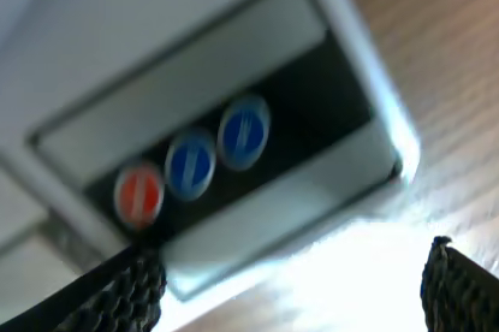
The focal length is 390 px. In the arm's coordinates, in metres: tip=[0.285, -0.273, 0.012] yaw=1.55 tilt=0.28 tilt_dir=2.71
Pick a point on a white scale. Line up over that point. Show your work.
White scale: pixel (107, 23)
Going straight down, the gripper lands at: (290, 257)
Gap right in the image: about -0.038 m
Gap up in the image: about 0.057 m
Image right, in the arm's axes = (cos(yaw), sin(yaw)) = (cos(1.55), sin(1.55)) = (0.021, 1.000)
Image up, in the arm's axes = (-sin(yaw), cos(yaw)) = (-1.000, 0.021)
Move = gap right * image right + gap up * image up = -0.038 * (0.021, 1.000) + 0.057 * (-1.000, 0.021) = (-0.058, -0.037) m
Target = tip + move = (0.285, -0.273) + (-0.058, -0.037) = (0.227, -0.310) m
Length of the move = sqrt((-0.058)^2 + (-0.037)^2) = 0.069 m
Lined up before the move (within 0.02 m)? 0.069 >= 0.02, so no
